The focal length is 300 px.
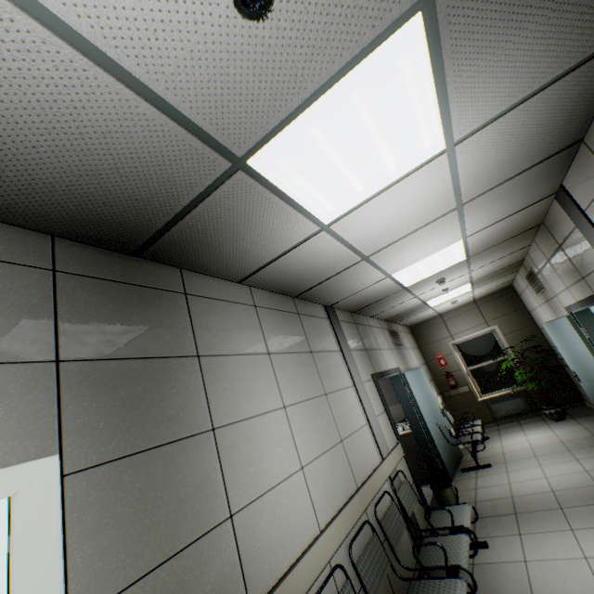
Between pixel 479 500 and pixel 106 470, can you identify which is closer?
pixel 106 470

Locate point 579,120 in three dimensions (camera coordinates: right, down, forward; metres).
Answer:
(2.06, -1.29, 2.16)

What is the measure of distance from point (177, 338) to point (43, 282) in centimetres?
77

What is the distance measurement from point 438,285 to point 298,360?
365cm

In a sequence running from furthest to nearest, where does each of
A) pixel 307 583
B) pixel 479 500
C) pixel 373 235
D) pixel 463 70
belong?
1. pixel 479 500
2. pixel 373 235
3. pixel 307 583
4. pixel 463 70

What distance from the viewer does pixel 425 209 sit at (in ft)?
8.71

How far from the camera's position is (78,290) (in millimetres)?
1598

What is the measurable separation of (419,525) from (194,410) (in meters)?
3.46

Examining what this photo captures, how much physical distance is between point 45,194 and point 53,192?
0.03m

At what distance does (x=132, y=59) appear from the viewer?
1.01 meters

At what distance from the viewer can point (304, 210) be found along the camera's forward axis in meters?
2.12

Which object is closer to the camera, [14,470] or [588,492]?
[14,470]

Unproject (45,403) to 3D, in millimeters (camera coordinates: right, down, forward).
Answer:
(-1079, 455, 1271)

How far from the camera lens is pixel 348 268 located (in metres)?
3.36

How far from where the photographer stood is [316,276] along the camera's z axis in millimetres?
3256

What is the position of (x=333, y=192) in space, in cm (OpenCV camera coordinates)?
(25, -71, 202)

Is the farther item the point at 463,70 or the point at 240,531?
the point at 240,531

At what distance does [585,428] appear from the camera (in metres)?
5.77

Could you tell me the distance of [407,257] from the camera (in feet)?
11.9

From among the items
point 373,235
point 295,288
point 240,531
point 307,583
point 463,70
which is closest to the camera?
point 463,70

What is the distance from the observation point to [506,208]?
322cm

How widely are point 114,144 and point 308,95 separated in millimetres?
867

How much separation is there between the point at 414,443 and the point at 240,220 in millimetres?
5886
